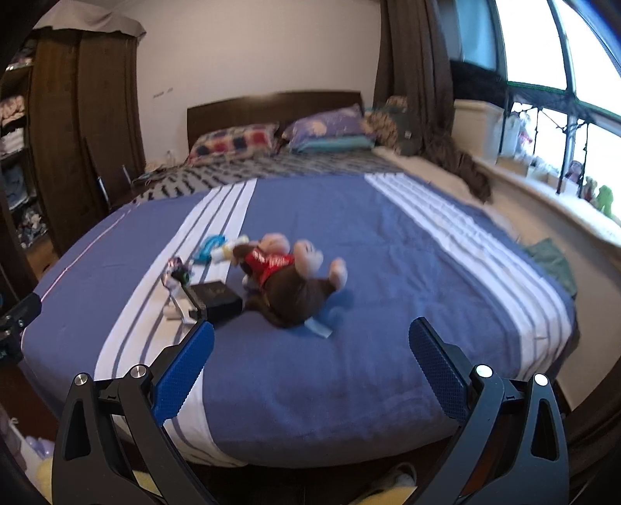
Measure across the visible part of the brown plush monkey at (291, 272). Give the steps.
Physical size ≈ 12.6 cm
Opposite edges: (281, 234), (304, 321)
Size in the image = √((304 − 281)² + (321 − 234)²) = 90 px
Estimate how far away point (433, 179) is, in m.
0.961
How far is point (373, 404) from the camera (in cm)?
22.4
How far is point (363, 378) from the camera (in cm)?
24.0
